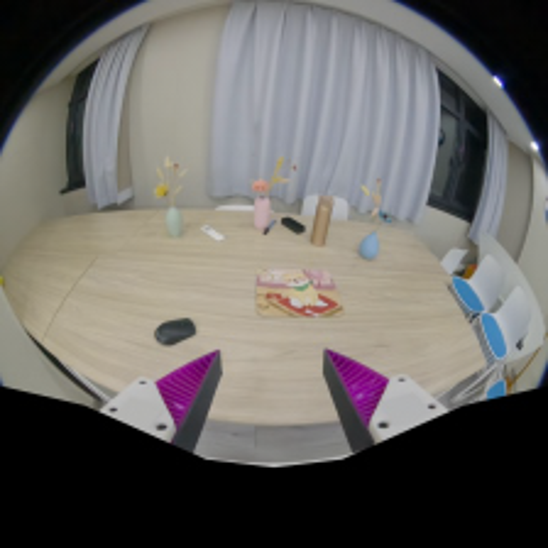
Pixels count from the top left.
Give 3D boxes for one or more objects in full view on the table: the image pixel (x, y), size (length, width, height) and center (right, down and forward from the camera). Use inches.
- black computer mouse: [172, 331]; [3.9, 2.2, 1.3]; [-9.6, 5.8, 18.8] in

